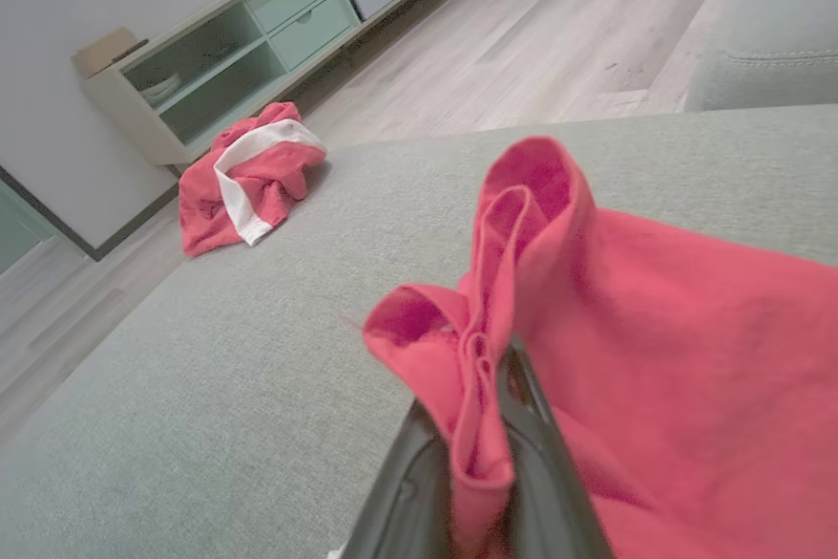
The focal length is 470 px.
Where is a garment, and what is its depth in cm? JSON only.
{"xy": [242, 186], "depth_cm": 41.7}
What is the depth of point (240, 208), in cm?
42.1
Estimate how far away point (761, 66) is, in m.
0.39
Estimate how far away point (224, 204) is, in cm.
43.6
